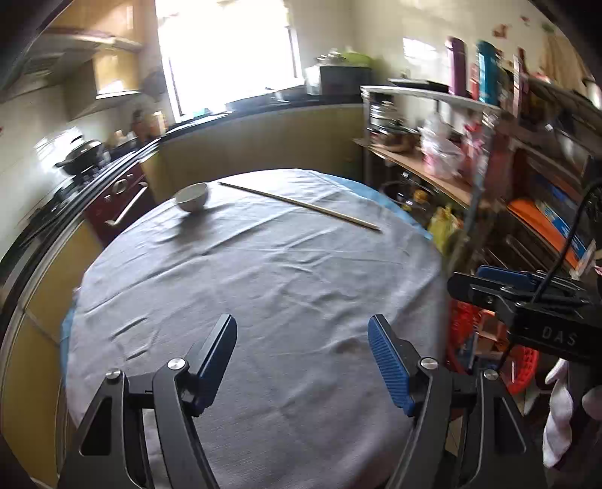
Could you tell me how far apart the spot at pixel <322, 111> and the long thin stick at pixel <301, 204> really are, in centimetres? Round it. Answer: Close to 121 cm.
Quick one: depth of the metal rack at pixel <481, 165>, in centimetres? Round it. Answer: I'd say 43 cm.
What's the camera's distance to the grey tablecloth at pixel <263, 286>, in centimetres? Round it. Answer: Close to 37 cm.
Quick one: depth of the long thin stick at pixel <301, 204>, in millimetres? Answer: Maybe 547 mm.
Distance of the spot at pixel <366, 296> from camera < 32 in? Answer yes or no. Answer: yes
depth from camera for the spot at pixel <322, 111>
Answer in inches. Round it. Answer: Depth: 54 in.
